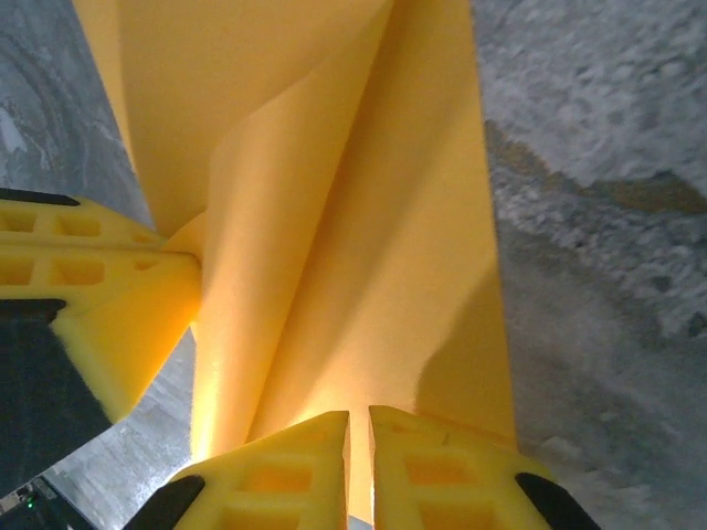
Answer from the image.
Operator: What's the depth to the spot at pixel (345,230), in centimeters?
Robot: 8.3 cm.
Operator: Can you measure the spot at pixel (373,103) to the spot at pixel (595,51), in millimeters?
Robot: 33 mm.
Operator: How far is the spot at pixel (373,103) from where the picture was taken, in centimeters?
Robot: 7.1 cm.
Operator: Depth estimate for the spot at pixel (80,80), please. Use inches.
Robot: 4.9 in.
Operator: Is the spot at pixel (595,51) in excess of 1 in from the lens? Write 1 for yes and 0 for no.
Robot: 1
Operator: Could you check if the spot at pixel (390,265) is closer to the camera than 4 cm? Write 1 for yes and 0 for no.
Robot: 0
